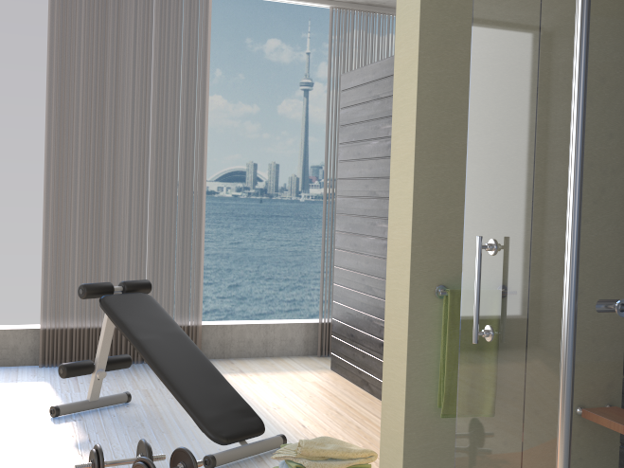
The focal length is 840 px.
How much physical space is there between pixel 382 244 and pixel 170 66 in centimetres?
213

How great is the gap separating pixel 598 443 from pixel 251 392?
3.57m

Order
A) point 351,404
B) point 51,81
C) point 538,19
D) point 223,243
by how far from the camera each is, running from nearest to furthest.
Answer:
1. point 538,19
2. point 351,404
3. point 51,81
4. point 223,243

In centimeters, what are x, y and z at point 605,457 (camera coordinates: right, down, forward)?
(72, 55, 202)

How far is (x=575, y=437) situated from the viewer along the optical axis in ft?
6.53

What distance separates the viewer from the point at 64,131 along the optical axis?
5.93 m

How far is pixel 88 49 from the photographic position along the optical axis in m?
5.98

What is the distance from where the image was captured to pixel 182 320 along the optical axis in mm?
6252

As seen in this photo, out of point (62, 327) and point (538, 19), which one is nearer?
point (538, 19)

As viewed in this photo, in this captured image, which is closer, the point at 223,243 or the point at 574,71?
the point at 574,71

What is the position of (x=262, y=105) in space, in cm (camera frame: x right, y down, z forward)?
(-211, -552, 3627)

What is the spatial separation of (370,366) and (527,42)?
3.53 metres

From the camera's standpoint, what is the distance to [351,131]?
229 inches

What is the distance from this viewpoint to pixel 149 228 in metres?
6.14

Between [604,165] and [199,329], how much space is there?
184 inches

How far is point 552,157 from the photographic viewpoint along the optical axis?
6.69 feet

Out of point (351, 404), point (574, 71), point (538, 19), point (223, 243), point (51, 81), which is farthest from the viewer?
point (223, 243)

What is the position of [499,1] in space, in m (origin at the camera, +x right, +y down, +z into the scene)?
(0.52, -0.64, 2.29)

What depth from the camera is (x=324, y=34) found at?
117 feet

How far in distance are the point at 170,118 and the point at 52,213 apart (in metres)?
1.06

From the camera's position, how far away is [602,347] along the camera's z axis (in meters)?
2.00

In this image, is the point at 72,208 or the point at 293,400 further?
the point at 72,208

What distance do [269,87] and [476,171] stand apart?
113 feet
